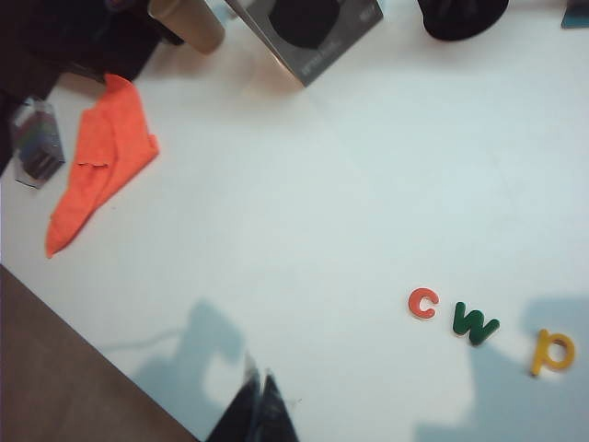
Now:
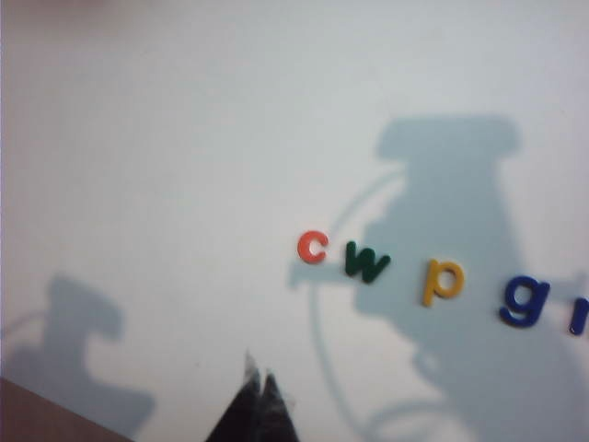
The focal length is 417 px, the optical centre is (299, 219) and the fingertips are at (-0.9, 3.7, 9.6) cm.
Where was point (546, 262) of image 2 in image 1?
out of view
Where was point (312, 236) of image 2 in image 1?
[424, 293]
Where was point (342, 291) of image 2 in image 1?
[448, 348]
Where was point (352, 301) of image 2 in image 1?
[455, 358]
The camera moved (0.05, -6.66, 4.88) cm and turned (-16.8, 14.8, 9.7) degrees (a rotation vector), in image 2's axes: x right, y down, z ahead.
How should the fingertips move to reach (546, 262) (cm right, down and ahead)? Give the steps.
Match in image 1: out of view, so can't triangulate
Estimated depth ~ 26.6 cm
Right of the camera ~ 15.6 cm
Down from the camera ~ 2.7 cm
Offset = (right, down, depth) - fingertips = (15.6, 2.7, 26.6) - (-0.9, 3.7, 9.6) = (16.5, -1.0, 17.0) cm
Would closing now pinch that exact spot? no
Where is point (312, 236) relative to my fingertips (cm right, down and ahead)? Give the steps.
Match in image 1: (424, 293)
Lens distortion: small
Corrected for the turn = (424, 293) rotated by (16.8, -14.8, -9.7) degrees = (312, 157)
Parallax in y = 157 - 236 = -79 px
Pixels from centre = 157 - 219 = -62 px
Depth = (focal length * move down - pixels from centre * move ahead) / parallax = (417 * (-6.66) - (-62) * 4.88) / (-79) = (-2777.22 - (-302.56)) / (-79) = -2474.66 / (-79) = 31.3 cm
Right of the camera = (x - centre x) * depth / focal length = (312 - 299) * 31.3 / 417 = 1.0 cm
Down from the camera = (y - centre y) * depth / focal length = (236 - 219) * 31.3 / 417 = 1.3 cm
Offset = (right, down, depth) - fingertips = (1.0, 1.3, 31.3) - (-0.9, 3.7, 9.6) = (1.9, -2.4, 21.7) cm
Would closing now pinch that exact spot? no
